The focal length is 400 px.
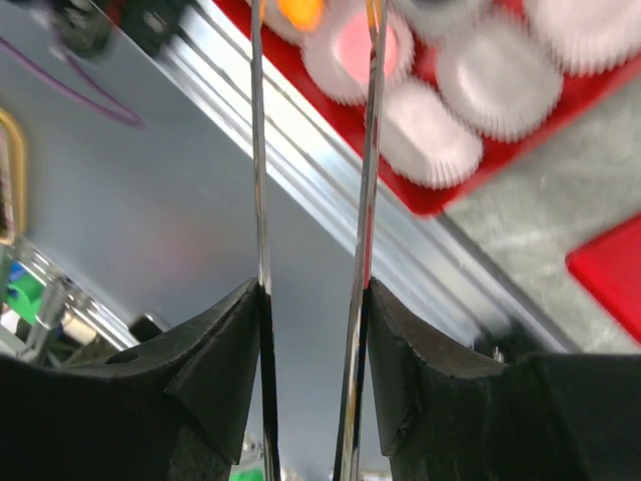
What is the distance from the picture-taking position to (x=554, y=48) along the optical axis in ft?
0.809

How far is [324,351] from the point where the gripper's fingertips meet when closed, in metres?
0.357

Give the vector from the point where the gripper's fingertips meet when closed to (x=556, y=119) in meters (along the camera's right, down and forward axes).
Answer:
(0.145, -0.091, 0.089)

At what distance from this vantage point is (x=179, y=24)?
0.344m

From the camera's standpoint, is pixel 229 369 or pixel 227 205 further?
pixel 227 205

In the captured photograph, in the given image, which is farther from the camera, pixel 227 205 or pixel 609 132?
pixel 227 205

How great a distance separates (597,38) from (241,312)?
0.278m

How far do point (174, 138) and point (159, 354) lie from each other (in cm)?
37.7

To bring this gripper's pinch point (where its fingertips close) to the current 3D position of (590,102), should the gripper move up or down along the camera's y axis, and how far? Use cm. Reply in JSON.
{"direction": "up", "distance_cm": 9.6}

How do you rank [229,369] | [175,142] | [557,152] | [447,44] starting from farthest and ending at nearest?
[175,142] → [557,152] → [447,44] → [229,369]

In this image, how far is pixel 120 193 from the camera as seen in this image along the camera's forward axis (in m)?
0.480

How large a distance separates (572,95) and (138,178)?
430 millimetres

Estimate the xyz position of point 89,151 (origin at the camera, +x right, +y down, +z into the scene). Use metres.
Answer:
(-0.284, -0.103, 0.465)

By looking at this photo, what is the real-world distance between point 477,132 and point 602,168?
9.5cm

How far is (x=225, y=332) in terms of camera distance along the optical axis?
94 millimetres

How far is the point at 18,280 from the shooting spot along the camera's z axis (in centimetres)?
68.0

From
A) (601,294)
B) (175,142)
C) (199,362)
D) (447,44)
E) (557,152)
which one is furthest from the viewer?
(175,142)

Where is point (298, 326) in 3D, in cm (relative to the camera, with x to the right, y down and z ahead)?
(-3.5, 10.7, 47.9)

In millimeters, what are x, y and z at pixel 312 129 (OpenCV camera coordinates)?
(-13, -97, 352)

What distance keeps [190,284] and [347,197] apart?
0.861ft

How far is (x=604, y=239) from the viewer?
1.001 feet

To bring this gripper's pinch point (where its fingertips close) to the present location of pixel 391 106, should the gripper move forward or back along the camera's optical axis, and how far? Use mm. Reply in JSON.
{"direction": "forward", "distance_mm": 161}

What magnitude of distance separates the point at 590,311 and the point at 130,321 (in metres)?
0.609

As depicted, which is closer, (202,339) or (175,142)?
(202,339)

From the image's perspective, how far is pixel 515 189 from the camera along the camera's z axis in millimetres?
314

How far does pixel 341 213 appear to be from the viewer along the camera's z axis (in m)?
0.383

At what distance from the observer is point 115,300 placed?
60.4 centimetres
